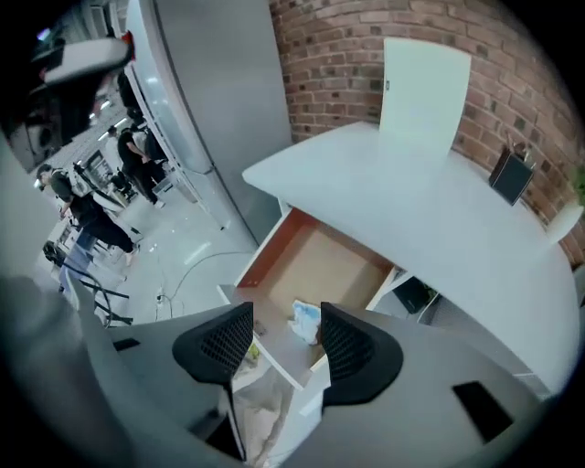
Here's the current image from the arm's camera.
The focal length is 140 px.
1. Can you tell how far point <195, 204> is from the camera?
It's 56.9 in away.
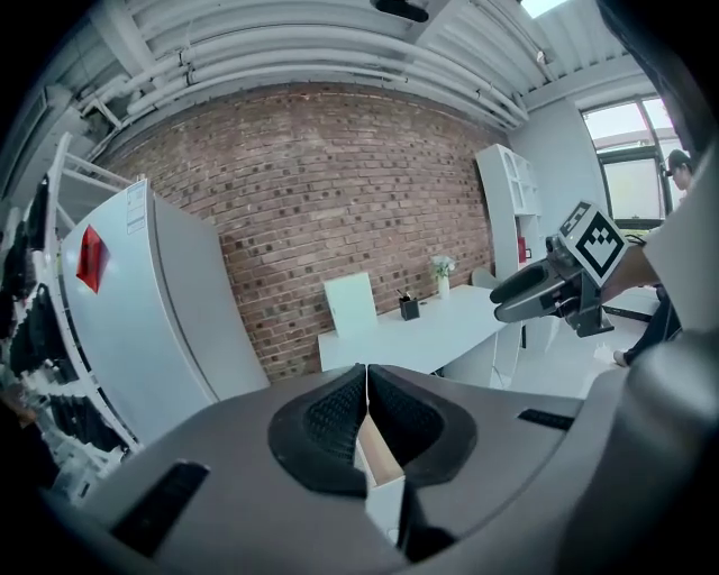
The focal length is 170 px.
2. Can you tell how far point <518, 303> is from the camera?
It's 6.7 in away.
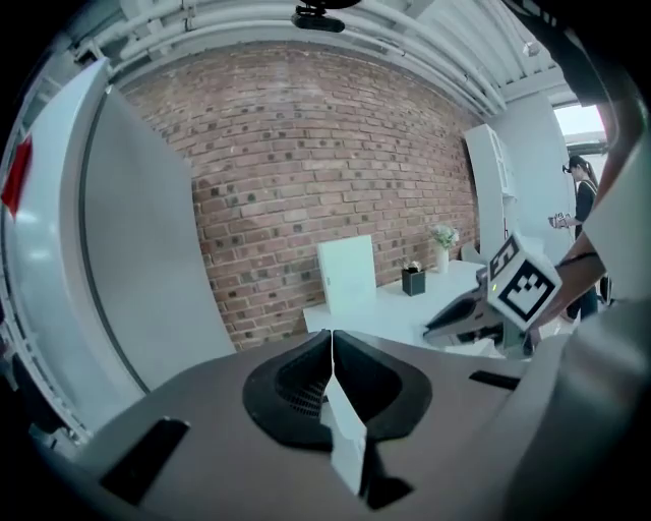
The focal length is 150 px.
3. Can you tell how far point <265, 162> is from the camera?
It's 23.9 in away.
